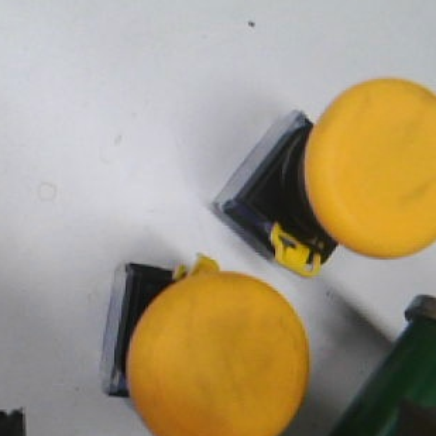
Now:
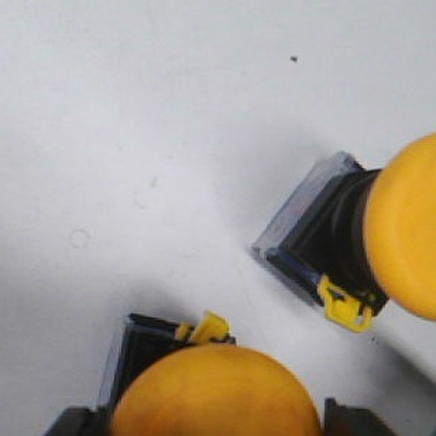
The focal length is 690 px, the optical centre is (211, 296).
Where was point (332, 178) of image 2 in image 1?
[284, 134]
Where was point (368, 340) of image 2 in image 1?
[323, 294]
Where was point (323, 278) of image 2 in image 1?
[275, 226]
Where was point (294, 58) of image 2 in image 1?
[251, 23]
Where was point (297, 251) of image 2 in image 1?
[250, 201]
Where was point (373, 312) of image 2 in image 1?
[321, 259]
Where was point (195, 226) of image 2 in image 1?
[158, 182]
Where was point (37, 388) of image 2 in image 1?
[6, 334]
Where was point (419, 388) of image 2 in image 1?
[371, 340]
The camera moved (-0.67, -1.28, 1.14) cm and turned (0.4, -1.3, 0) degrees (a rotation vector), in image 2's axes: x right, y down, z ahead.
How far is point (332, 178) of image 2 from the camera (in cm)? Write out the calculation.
Match in image 1: (284, 134)
Lens distortion: small
With the camera's turn undone = (284, 134) rotated by (-0.4, 1.3, 0) degrees = (300, 139)
Parallax in y = 139 - 178 = -39 px
Pixels from centre = 139 - 296 = -157 px
Depth = (focal length * move down - pixels from centre * move ahead) / parallax = (690 * (-1.28) - (-157) * 1.14) / (-39) = (-883.2 - (-178.98)) / (-39) = -704.22 / (-39) = 18.1 cm
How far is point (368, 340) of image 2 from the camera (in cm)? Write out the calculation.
Match in image 1: (323, 294)
Lens distortion: small
With the camera's turn undone = (323, 294) rotated by (-0.4, 1.3, 0) degrees = (339, 299)
Parallax in y = 299 - 340 = -41 px
Pixels from centre = 299 - 296 = 3 px
Depth = (focal length * move down - pixels from centre * move ahead) / parallax = (690 * (-1.28) - 3 * 1.14) / (-41) = (-883.2 - 3.42) / (-41) = -886.62 / (-41) = 21.6 cm
